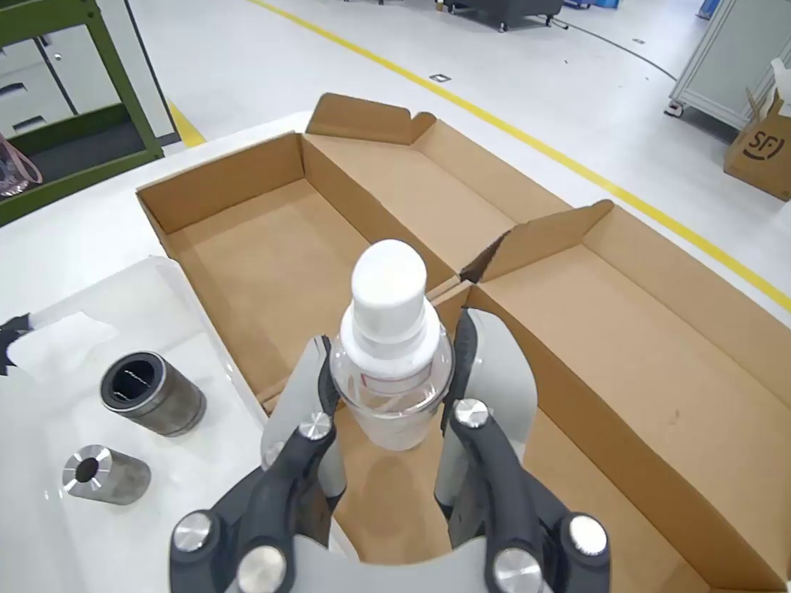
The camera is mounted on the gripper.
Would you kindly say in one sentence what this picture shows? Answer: The picture shows a gripper holding a white-topped clear container over open cardboard boxes, with two metal cylinders in a white tray beside them.
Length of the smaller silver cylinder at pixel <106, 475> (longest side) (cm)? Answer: 6.0
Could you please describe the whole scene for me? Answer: A two-fingered gripper is holding a clear container with a white top above open cardboard boxes on a white table. To the left, two hollow metal cylinders sit in a white tray. Behind the table is a pale floor with yellow lines, along with a green frame, cabinets and a cardboard box.
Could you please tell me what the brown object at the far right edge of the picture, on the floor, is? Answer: A cardboard box
